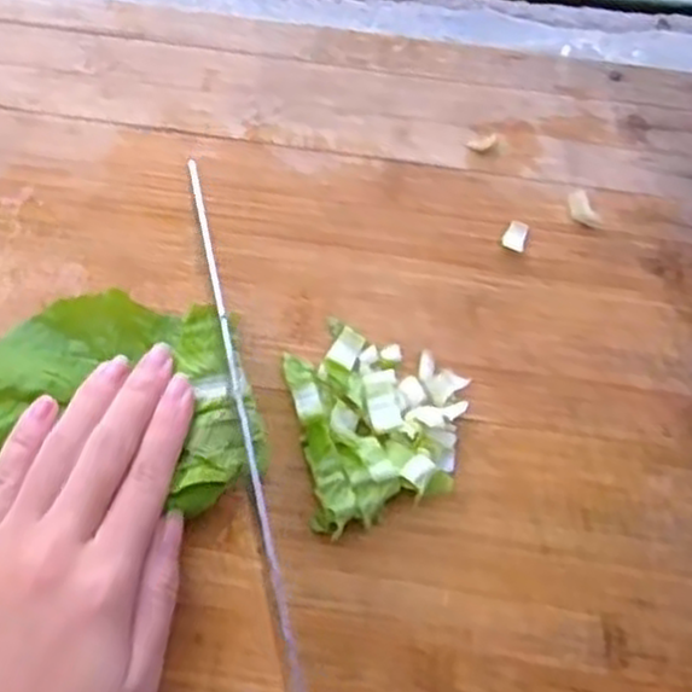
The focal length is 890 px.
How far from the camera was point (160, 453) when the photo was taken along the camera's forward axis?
0.313 meters

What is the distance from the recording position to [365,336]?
0.354 meters

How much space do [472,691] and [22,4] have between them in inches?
12.67

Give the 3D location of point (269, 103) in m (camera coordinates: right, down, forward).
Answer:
(-0.032, -0.103, 0.364)

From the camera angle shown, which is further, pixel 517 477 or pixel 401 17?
pixel 401 17

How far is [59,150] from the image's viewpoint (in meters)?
0.348

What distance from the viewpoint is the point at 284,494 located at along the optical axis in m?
0.341

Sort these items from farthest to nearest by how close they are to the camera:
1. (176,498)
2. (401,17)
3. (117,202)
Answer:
(401,17) → (117,202) → (176,498)

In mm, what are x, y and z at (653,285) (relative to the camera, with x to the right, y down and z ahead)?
(119, -27, 378)

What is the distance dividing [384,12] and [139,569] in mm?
263

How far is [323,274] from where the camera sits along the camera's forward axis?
0.358 m

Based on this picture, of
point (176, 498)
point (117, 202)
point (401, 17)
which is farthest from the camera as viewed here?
point (401, 17)

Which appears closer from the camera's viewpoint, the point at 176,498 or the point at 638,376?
the point at 176,498

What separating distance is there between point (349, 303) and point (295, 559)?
0.097 m

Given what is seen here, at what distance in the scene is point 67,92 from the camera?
35.1 centimetres

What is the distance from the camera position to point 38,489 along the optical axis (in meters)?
0.298

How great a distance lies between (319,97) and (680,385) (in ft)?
0.589

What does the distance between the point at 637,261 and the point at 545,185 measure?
0.150 feet

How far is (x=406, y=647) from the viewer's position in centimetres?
34.0

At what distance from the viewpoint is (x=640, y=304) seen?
0.376m

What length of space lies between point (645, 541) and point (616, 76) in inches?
7.32

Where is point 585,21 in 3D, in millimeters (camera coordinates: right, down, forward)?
(110, -152, 417)

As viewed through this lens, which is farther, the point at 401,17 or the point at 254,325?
the point at 401,17
